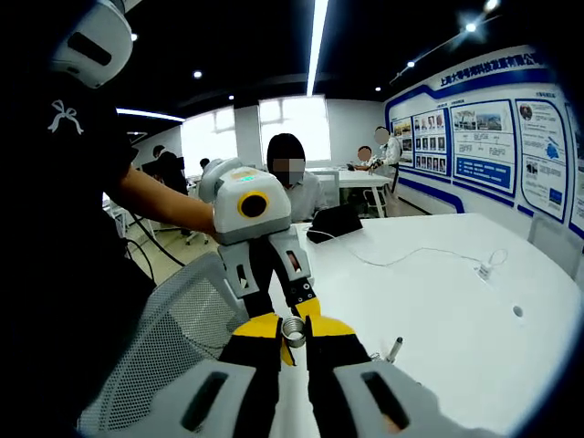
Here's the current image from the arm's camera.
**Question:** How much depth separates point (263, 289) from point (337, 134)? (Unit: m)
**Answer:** 4.0 m

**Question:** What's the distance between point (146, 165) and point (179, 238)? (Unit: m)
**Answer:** 3.0 m

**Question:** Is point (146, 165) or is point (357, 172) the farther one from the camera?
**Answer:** Point (146, 165)

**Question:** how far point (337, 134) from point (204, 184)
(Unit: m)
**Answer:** 4.7 m

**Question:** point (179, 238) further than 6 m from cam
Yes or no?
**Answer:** No

